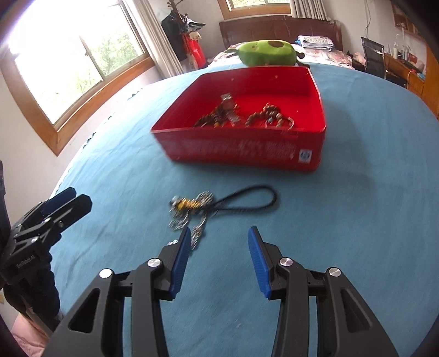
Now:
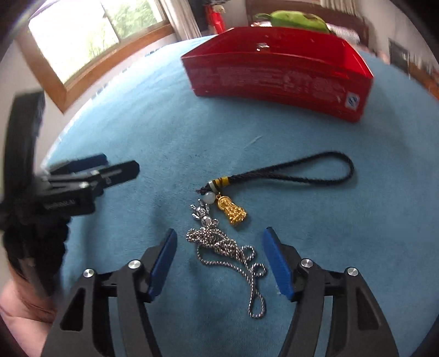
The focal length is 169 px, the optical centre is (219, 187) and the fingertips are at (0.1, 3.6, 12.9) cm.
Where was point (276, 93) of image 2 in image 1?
[235, 158]
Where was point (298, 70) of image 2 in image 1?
[250, 138]
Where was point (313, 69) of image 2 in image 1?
[263, 135]
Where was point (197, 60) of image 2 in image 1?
[163, 134]
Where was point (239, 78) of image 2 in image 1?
[202, 149]
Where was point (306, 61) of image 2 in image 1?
[256, 130]
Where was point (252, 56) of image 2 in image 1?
[208, 131]
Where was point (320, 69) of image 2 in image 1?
[269, 135]
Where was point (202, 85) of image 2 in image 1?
[173, 153]
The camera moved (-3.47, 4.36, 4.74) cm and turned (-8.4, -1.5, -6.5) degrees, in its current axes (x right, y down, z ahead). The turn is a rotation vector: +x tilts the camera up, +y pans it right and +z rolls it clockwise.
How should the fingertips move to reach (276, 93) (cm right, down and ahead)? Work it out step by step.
Same point in image 1: (235, 158)
Lens distortion: too large to triangulate
Estimated depth ≈ 17.1 cm
Right of the camera ≈ 6.8 cm
Down from the camera ≈ -11.3 cm
From the fingertips = (right, down, depth) - fingertips = (6.8, -11.3, 17.1) - (0.1, 3.6, 12.9) = (6.7, -14.9, 4.2) cm
Between the fingers? no
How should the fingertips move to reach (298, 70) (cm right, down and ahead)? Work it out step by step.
Same point in image 1: (250, 138)
Lens distortion: too large to triangulate
Estimated depth ≈ 13.1 cm
Right of the camera ≈ 8.3 cm
Down from the camera ≈ -12.3 cm
From the fingertips = (right, down, depth) - fingertips = (8.3, -12.3, 13.1) - (0.1, 3.6, 12.9) = (8.2, -15.9, 0.2) cm
Between the fingers? no
